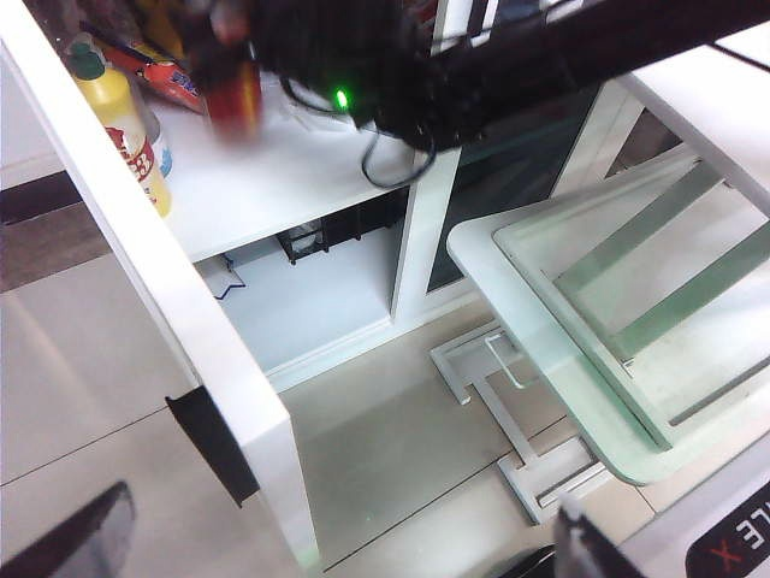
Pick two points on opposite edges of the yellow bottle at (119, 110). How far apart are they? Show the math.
True span ≈ 18.2 cm
Endpoints: (77, 43), (164, 180)
Apparent span = √((164 - 77)² + (180 - 43)²) = 162 px
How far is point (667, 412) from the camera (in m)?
0.739
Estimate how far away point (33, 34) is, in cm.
26.7
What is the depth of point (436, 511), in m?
1.042
